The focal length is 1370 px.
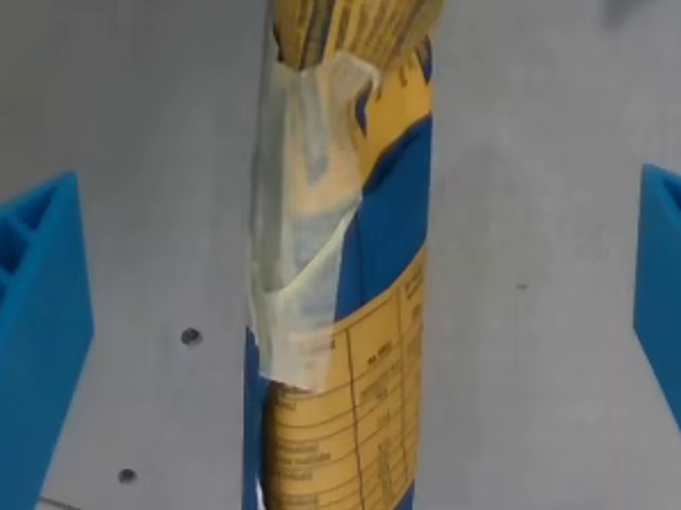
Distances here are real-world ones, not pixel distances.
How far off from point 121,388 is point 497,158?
3.40 inches

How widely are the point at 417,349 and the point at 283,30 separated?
0.231 feet

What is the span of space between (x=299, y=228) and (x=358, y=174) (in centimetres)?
1.3

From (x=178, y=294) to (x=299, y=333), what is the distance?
4.7 centimetres

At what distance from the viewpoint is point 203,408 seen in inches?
10.71

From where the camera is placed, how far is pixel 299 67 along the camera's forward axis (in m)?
0.200

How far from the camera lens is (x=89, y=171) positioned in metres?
0.247

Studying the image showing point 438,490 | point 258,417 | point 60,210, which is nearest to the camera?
point 60,210

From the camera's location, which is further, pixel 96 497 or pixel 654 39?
pixel 96 497

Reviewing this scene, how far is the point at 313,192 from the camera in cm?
20.8

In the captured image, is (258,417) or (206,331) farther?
(206,331)

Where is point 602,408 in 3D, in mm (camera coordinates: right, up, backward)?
(52, -30, -273)

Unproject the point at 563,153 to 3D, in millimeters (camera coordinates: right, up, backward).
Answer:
(40, 18, -246)

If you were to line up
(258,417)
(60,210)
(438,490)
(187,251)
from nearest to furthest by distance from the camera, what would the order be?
(60,210)
(258,417)
(187,251)
(438,490)

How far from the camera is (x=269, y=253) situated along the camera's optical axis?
21.7cm

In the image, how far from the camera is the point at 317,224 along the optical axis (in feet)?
0.689

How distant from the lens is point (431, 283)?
0.259 meters

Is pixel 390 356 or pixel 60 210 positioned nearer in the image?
pixel 60 210

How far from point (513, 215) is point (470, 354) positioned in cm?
3.1

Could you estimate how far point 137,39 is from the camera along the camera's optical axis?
0.235 metres

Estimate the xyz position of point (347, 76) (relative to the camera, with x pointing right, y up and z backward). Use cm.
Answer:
(0.1, 2.7, -20.3)

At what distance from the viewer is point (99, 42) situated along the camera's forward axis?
23.5 cm
